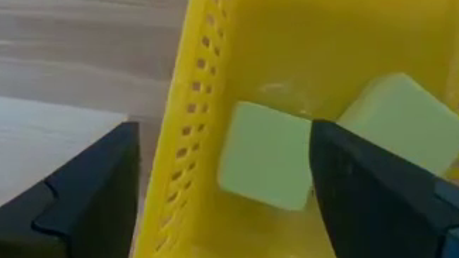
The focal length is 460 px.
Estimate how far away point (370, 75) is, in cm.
18.2
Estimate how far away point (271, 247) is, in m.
0.183
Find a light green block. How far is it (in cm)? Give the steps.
Position in the image: (264, 165)
Opposite edges: (257, 199), (282, 113)
Size in pixels = √((282 − 257)² + (199 − 113)²) = 90 px
Actual size ≈ 3.0 cm
Depth = focal length × actual size ÷ size in pixels = 460 × 3.0 ÷ 90 = 15.3 cm
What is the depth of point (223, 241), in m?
0.183
